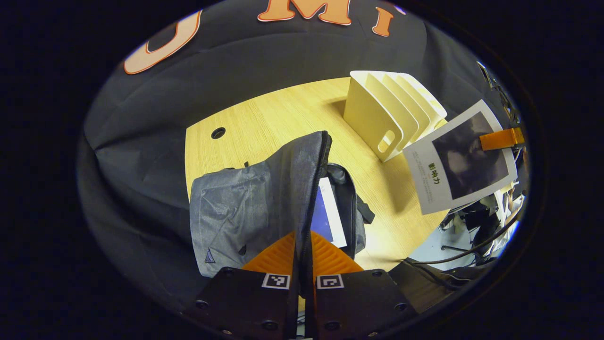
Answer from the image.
nearer of the wooden tabletop near <283, 113> and the white bookshelf near <387, 113>: the white bookshelf
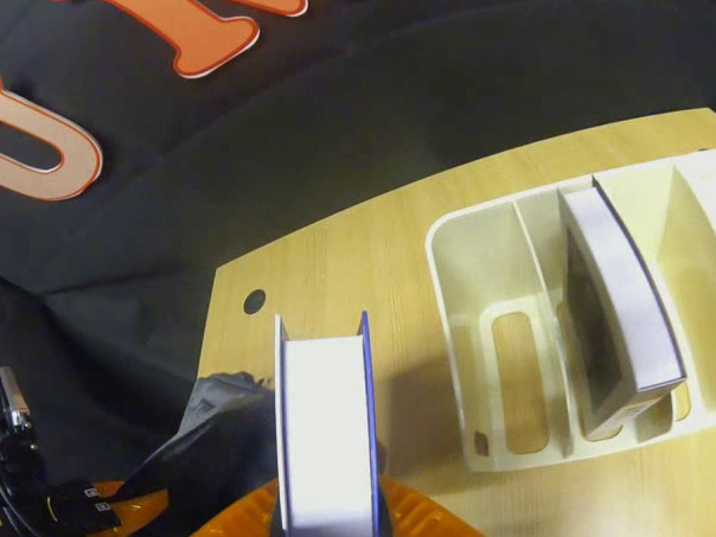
nearer of the cream plastic bookshelf near <504, 279> and point <212, 130>: the cream plastic bookshelf near <504, 279>
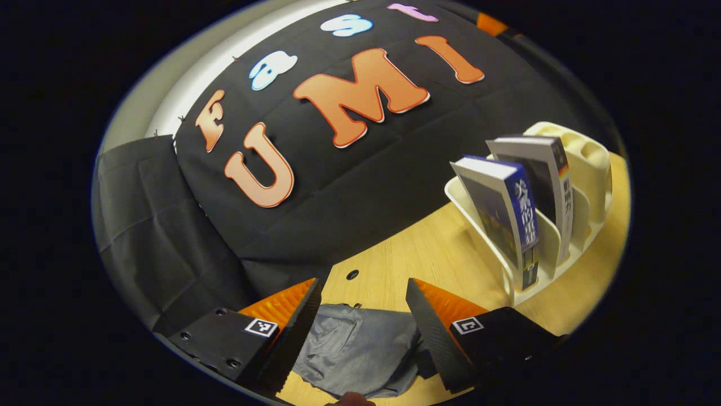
nearer of point <320, 194> and point <477, 248>: point <477, 248>
